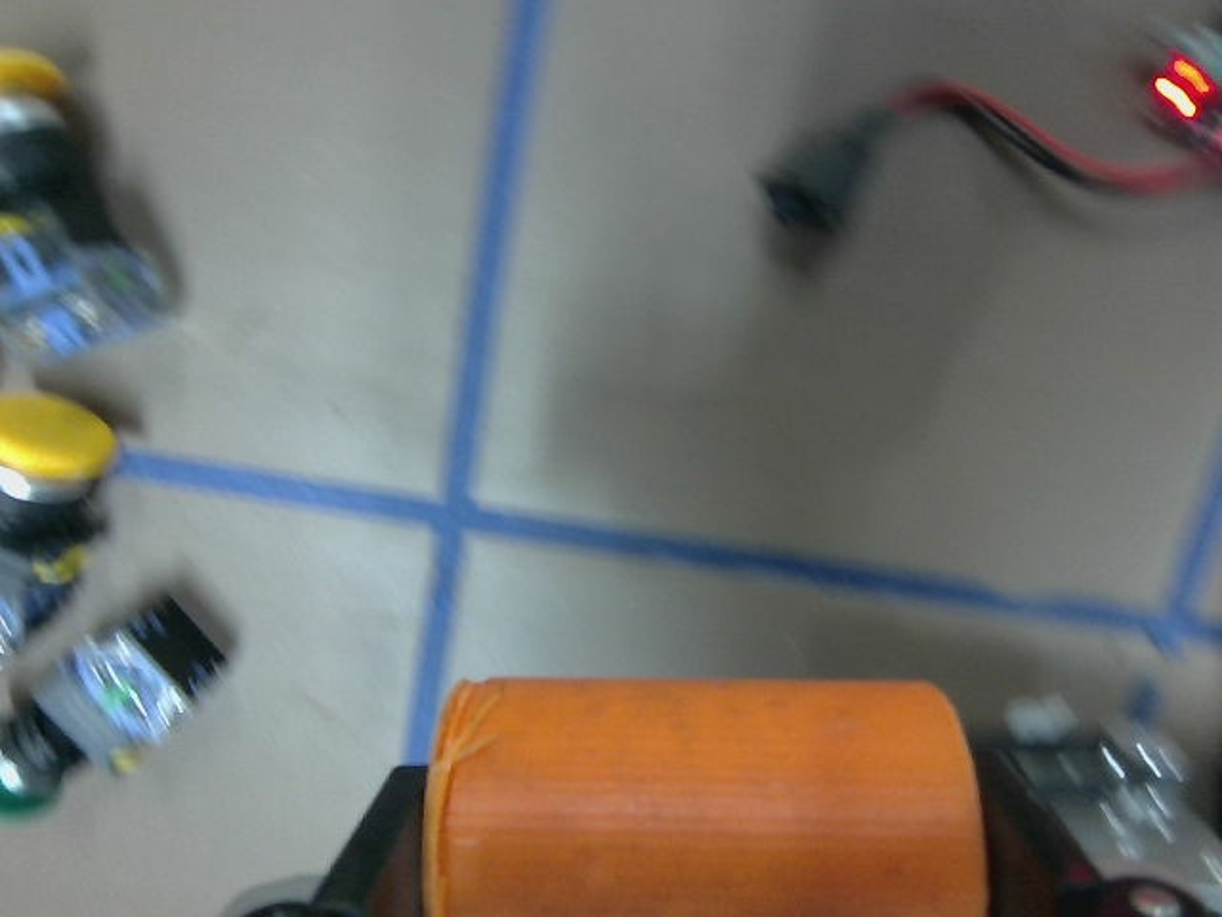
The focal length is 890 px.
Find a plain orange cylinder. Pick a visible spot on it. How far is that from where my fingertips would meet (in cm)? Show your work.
Where the fingertips would meet: at (684, 779), depth ≈ 16.0 cm
Plain orange cylinder: at (583, 797), depth ≈ 13.2 cm
Ahead = object depth − fingertip depth = 13.2 − 16.0 = -2.8 cm
Right of the fingertips ≈ -1.7 cm
Down from the fingertips ≈ -0.7 cm
Straight-line distance = √(ahead² + right² + down²) = √((-2.8)² + (-1.7)² + (-0.7)²) = 3.3 cm
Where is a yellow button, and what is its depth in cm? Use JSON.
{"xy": [52, 440], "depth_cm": 25.3}
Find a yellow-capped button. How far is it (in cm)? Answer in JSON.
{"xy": [27, 71], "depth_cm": 23.0}
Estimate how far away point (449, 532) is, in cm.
28.6
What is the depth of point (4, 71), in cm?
22.4
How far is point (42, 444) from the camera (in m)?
0.250
